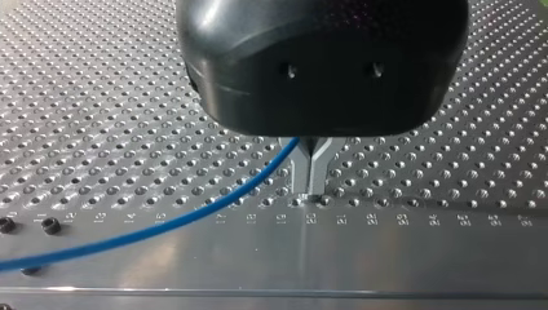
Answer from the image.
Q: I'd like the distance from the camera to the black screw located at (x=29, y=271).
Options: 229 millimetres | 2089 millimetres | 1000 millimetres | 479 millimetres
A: 229 millimetres
